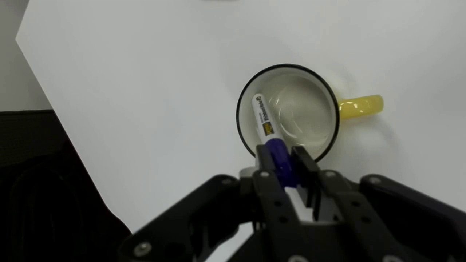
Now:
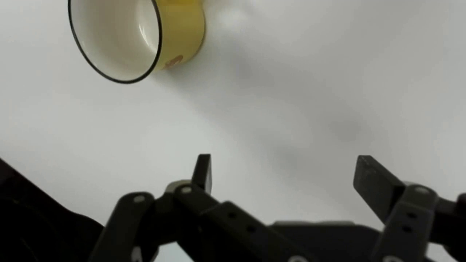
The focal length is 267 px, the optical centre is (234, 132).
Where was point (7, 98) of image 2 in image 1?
[111, 94]
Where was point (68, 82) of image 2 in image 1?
[179, 109]
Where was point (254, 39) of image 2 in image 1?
[386, 163]
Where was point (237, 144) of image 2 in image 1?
hidden
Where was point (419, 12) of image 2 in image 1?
out of view
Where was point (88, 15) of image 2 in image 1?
[264, 97]
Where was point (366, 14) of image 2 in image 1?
out of view
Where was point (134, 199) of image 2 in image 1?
on the gripper
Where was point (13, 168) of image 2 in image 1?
[76, 148]
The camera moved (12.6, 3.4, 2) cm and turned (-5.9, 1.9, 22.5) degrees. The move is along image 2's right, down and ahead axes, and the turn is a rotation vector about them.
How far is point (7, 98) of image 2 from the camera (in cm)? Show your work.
Same point in image 1: (111, 94)
Lens distortion: small
Corrected for the turn = (111, 94) rotated by (5.9, -1.9, -22.5) degrees = (88, 119)
Parallax in x = 88 - 7 = 81 px
Pixels from centre = 88 - 234 = -146 px
Depth = (focal length * move right - pixels from centre * move ahead) / parallax = (267 * 12.6 - (-146) * 2) / 81 = (3364.2 - (-292)) / 81 = 3656.2 / 81 = 45.1 cm
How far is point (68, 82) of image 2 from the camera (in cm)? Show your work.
Same point in image 1: (179, 109)
Lens distortion: small
Corrected for the turn = (179, 109) rotated by (5.9, -1.9, -22.5) degrees = (159, 106)
Parallax in x = 159 - 68 = 91 px
Pixels from centre = 159 - 234 = -75 px
Depth = (focal length * move right - pixels from centre * move ahead) / parallax = (267 * 12.6 - (-75) * 2) / 91 = (3364.2 - (-150)) / 91 = 3514.2 / 91 = 38.6 cm
